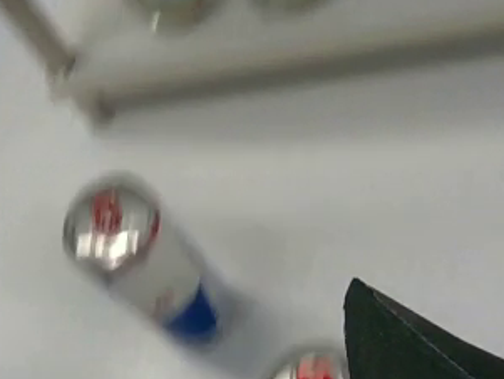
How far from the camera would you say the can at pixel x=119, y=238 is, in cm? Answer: 32.6 cm
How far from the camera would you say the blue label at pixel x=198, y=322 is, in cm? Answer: 39.2 cm
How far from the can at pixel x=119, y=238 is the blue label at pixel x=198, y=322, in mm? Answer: 94 mm
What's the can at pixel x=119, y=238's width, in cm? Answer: 4.7 cm
